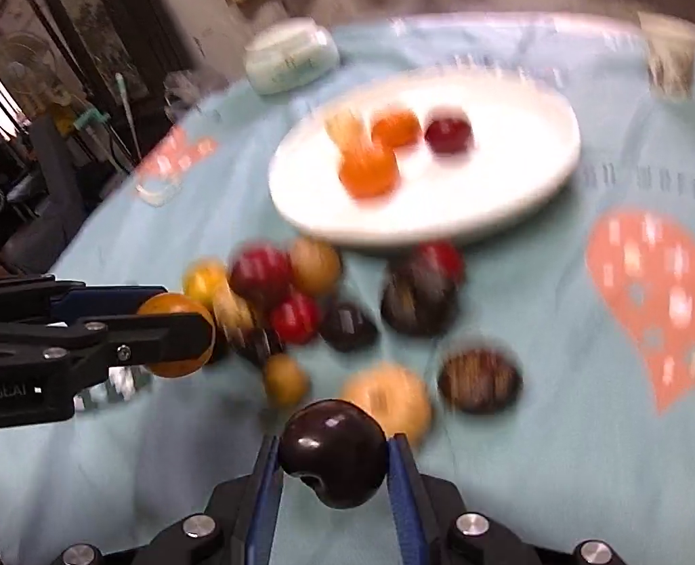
how far is it point (461, 475) to point (479, 162)
(Unit: millimeters) Answer in JSON.
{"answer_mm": 237}
Range to point (429, 85)? (Unit: millimeters) Answer in JSON.
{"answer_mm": 390}
Pick the farther one: point (452, 497) or point (479, 162). Answer in JSON.
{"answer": "point (479, 162)"}
Give me the range from the camera to point (334, 82). (Unit: millimeters) Answer in JSON.
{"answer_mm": 523}
What depth would a depth sensor at the camera report for point (161, 133)? (Unit: millimeters) Answer in JSON.
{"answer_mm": 1569}
From where this photo was taken, how far away is point (601, 31)? (Unit: millimeters) Answer in JSON.
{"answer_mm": 439}
What is the depth value of point (461, 475)? (Unit: millimeters) Answer in JSON.
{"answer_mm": 177}
What's the as-the-crow-flies distance from point (334, 82) to point (601, 31)? (Unit: millimeters) Answer in JSON.
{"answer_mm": 402}
